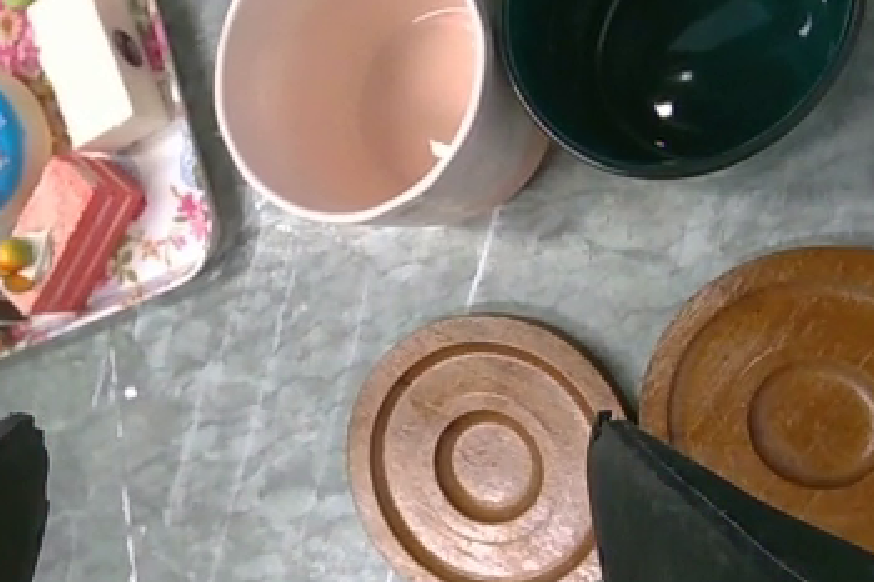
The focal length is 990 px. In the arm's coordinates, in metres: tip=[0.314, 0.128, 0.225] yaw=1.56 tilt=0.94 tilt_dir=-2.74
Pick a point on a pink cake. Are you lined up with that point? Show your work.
Pink cake: pixel (86, 206)
Spot straight below the gripper: (644, 348)
Error right in the picture ≈ -0.212 m
Error up in the picture ≈ 0.054 m
Picture right, in the arm's axes = (cos(yaw), sin(yaw)) = (cos(1.56), sin(1.56)) = (0.011, 1.000)
Picture up, in the arm's axes = (-sin(yaw), cos(yaw)) = (-1.000, 0.011)
Move = error right × picture right + error up × picture up = -0.212 × (0.011, 1.000) + 0.054 × (-1.000, 0.011) = (-0.056, -0.211) m
Target = tip + move = (0.314, 0.128) + (-0.056, -0.211) = (0.258, -0.083) m
Distance to move = √((-0.056)² + (-0.211)²) = 0.218 m
Lined up (within 0.02 m)? 0.218 ≥ 0.02, so no
